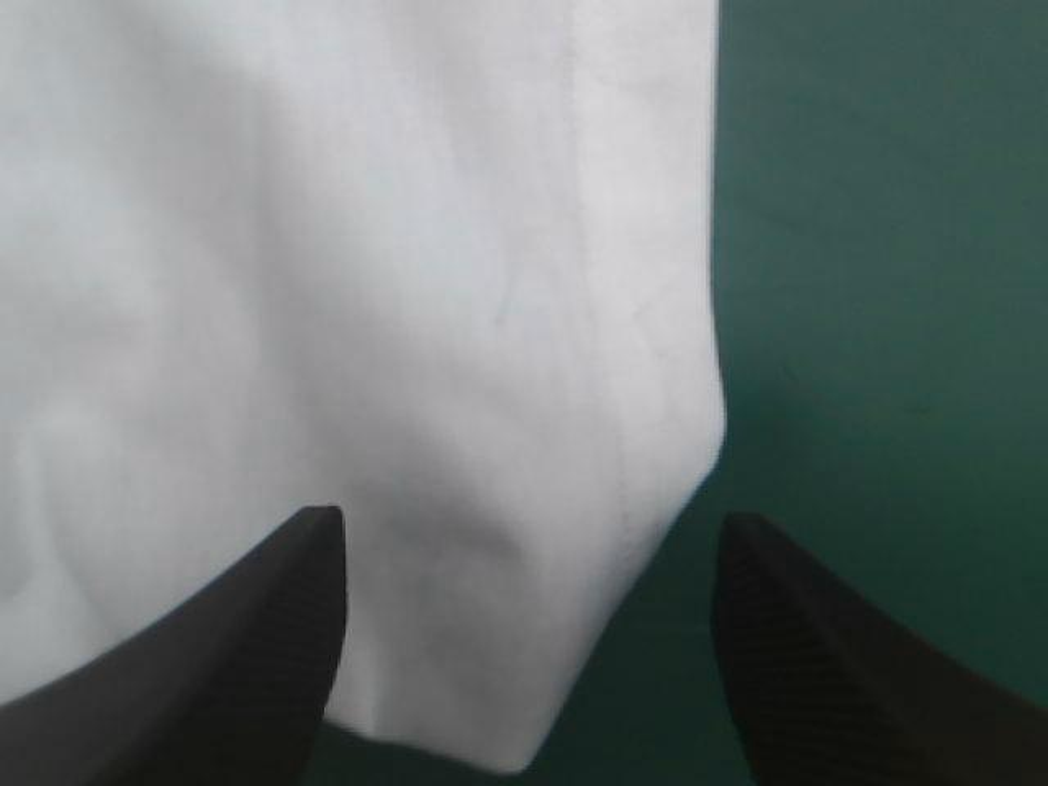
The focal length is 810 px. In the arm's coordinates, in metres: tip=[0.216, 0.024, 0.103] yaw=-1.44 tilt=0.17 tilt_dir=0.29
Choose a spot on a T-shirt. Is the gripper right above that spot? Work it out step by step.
T-shirt: at (329, 246)
Going straight down, the gripper lands at: (532, 513)
Error right in the image: about -0.036 m
Error up in the image: about 0.046 m
Image right, in the arm's axes = (cos(yaw), sin(yaw)) = (cos(-1.44), sin(-1.44)) = (0.130, -0.991)
Image up, in the arm's axes = (-sin(yaw), cos(yaw)) = (0.991, 0.130)
Move = error right * image right + error up * image up = -0.036 * (0.130, -0.991) + 0.046 * (0.991, 0.130) = (0.041, 0.042) m
Target = tip + move = (0.216, 0.024) + (0.041, 0.042) = (0.257, 0.066) m
Length of the move = sqrt(0.041^2 + 0.042^2) = 0.059 m
Lined up (within 0.02 m)? 0.059 >= 0.02, so no
